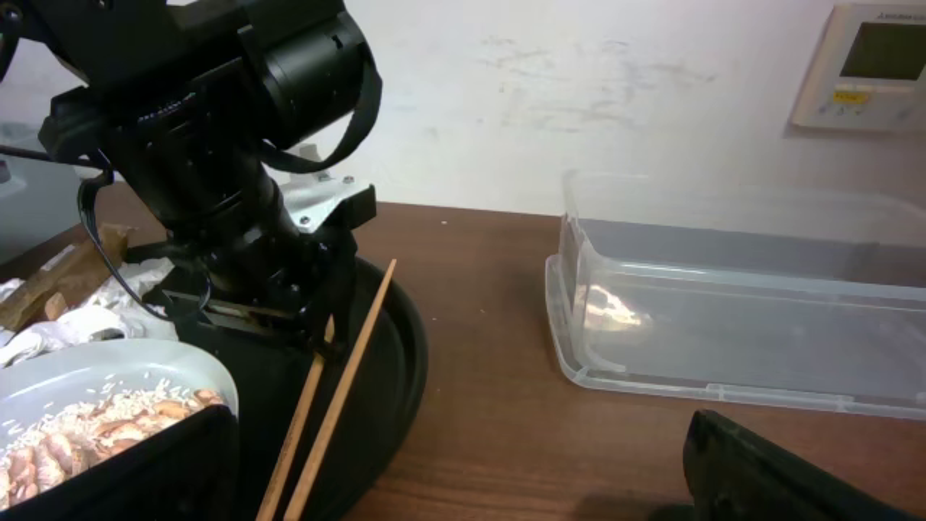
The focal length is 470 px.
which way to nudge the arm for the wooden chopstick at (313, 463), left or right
left
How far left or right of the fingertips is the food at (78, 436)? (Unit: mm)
left 224mm
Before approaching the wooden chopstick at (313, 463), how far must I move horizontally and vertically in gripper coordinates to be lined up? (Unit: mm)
left 84mm, down 147mm
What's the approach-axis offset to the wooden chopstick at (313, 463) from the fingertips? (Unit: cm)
12.3cm
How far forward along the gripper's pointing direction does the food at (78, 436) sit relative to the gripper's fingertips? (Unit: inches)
5.2in
